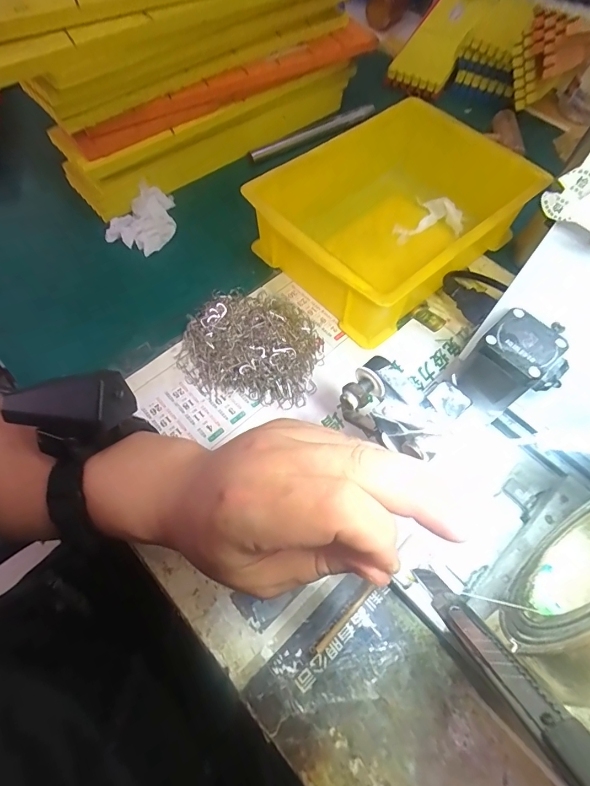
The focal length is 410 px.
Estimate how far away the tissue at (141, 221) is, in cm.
43.2
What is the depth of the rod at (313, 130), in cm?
51.4
